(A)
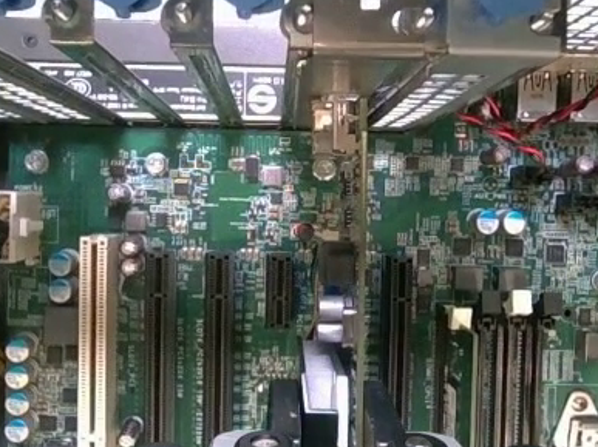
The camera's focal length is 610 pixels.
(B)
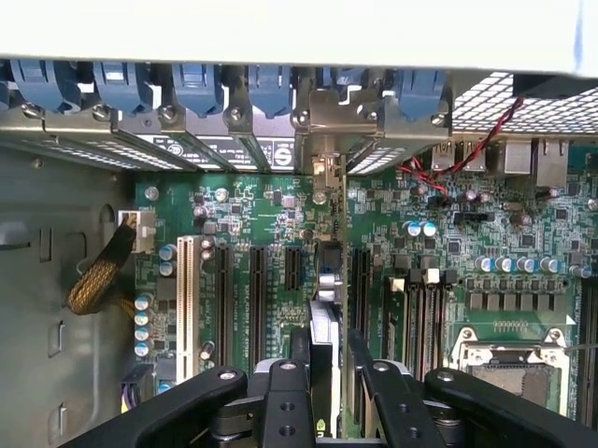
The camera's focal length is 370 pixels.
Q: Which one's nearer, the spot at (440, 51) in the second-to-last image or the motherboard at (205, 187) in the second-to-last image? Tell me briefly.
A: It's the spot at (440, 51) in the second-to-last image.
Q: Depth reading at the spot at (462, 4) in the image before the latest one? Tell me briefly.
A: I'd estimate 10.1 cm.
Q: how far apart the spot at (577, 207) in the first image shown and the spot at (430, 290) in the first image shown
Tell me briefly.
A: 5.8 cm
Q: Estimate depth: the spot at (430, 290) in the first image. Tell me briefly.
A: 21.6 cm from the camera.
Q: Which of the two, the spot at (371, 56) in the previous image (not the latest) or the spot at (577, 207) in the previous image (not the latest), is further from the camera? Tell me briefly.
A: The spot at (577, 207) in the previous image (not the latest), I'd say.
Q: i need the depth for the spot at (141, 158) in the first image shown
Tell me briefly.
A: Somewhere near 21.0 cm.
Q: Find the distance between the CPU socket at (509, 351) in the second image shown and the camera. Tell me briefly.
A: Maybe 22.5 cm.
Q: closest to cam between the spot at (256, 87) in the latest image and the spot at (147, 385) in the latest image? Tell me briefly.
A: The spot at (256, 87) in the latest image.
